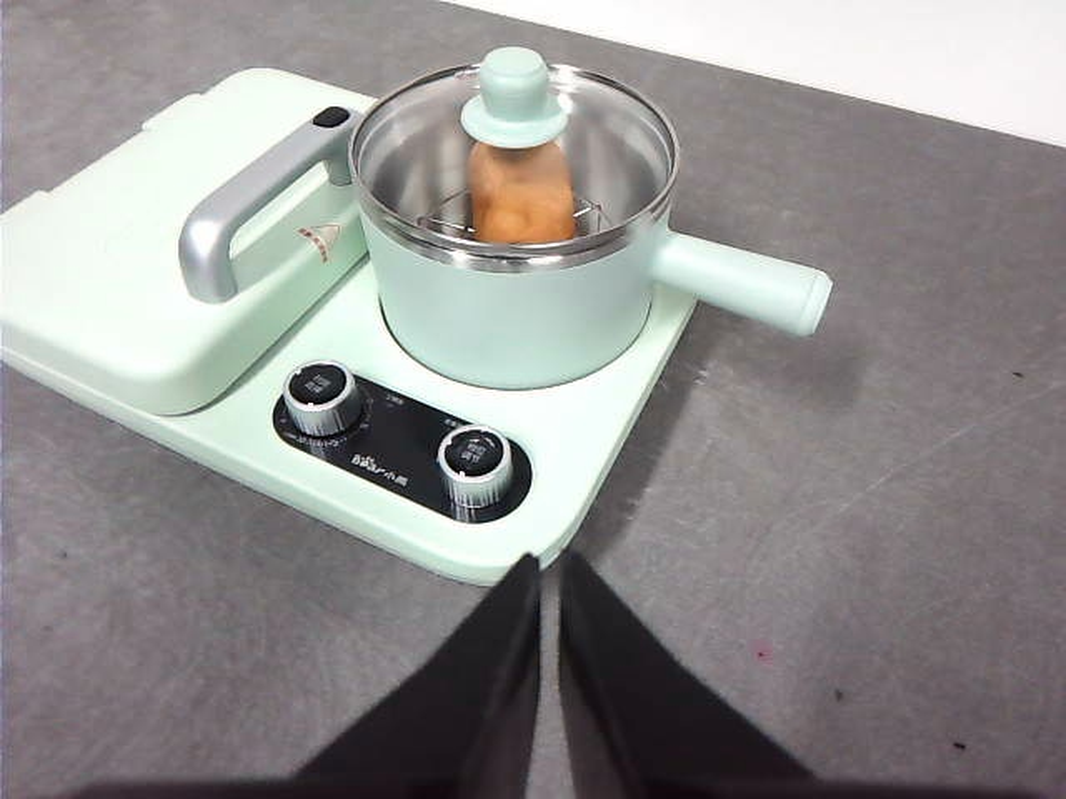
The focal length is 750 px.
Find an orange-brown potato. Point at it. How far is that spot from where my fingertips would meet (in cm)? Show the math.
Where the fingertips would meet: at (552, 577), depth ≈ 12.3 cm
Orange-brown potato: at (520, 187), depth ≈ 35.6 cm
Forward = object depth - fingertip depth = 35.6 - 12.3 = 23.3 cm
Right of the fingertips ≈ -1.3 cm
Down from the fingertips ≈ -12.9 cm
Total distance = sqrt(forward^2 + right^2 + down^2) = sqrt(23.3^2 + (-1.3)^2 + (-12.9)^2) = 26.7 cm
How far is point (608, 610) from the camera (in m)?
0.100
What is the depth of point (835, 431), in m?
0.441
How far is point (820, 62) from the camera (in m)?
0.685
